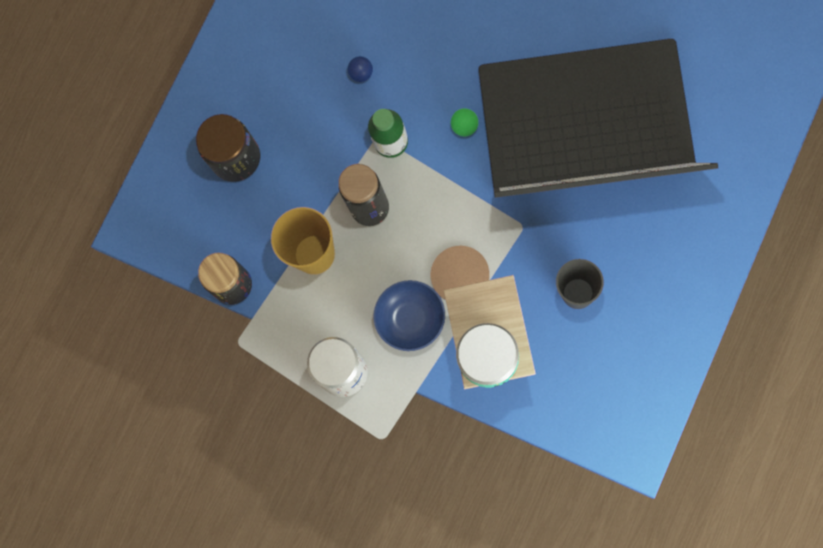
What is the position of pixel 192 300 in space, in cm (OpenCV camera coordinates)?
(-45.9, 5.7, 275.2)

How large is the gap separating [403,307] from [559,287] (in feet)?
0.794

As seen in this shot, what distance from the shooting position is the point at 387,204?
1.989 m

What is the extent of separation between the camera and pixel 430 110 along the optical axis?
6.695ft

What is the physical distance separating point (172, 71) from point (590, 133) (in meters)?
1.196

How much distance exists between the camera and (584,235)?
1977 mm

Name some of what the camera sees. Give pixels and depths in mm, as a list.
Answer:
- ball (360, 68): 2024 mm
- cup (579, 282): 1958 mm

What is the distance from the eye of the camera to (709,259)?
6.403ft

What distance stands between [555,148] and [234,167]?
0.487 metres

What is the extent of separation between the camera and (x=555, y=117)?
2006 mm

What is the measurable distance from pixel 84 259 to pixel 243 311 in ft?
2.982

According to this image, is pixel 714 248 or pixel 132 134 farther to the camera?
pixel 132 134

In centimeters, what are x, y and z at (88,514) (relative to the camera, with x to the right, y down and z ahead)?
(-65.8, 49.0, 267.9)

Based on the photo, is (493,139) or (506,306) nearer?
(506,306)

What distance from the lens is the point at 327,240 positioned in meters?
2.000

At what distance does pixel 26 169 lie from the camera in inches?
112.13

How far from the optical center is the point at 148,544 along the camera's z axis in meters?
2.655

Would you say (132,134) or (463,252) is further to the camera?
(132,134)
